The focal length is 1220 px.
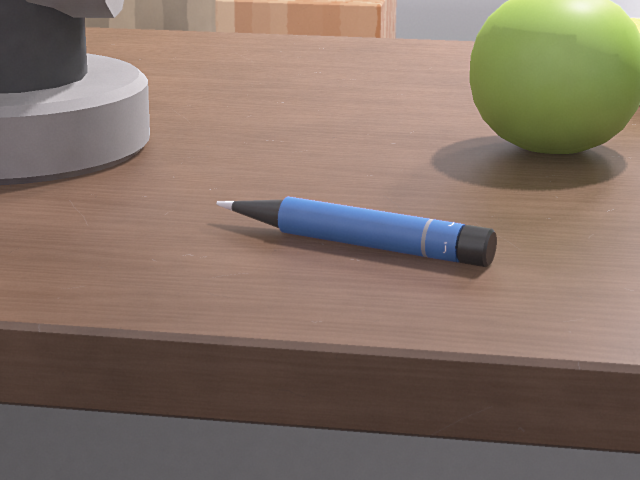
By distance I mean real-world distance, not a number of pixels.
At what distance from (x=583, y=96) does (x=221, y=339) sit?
243 millimetres

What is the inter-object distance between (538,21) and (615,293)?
0.579 feet

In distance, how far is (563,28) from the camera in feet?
1.792

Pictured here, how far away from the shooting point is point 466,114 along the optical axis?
0.665 meters

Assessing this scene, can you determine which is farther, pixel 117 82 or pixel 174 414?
pixel 117 82

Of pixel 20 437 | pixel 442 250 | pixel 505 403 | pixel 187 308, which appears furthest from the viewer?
pixel 20 437

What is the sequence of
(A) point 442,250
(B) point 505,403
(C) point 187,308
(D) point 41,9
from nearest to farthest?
(B) point 505,403 < (C) point 187,308 < (A) point 442,250 < (D) point 41,9

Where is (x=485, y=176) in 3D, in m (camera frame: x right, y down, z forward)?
(0.075, -0.029, 0.552)

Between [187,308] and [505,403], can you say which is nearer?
[505,403]

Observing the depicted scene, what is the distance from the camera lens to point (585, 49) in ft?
1.785

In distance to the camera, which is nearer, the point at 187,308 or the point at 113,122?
the point at 187,308

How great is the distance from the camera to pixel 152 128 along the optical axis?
628 millimetres

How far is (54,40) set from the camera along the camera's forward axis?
0.549m

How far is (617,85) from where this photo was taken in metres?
0.550

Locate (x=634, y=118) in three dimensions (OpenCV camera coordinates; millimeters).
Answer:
(171, -66, 661)

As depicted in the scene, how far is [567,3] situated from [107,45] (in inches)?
15.44

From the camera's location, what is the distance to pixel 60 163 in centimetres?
53.4

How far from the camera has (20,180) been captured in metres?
0.530

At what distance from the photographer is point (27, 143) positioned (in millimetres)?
524

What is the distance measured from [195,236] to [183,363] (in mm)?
95

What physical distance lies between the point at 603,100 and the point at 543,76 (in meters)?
0.030

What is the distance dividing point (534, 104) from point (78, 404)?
0.263 m

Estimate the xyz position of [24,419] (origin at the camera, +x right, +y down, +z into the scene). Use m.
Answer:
(-0.476, 0.289, 1.959)
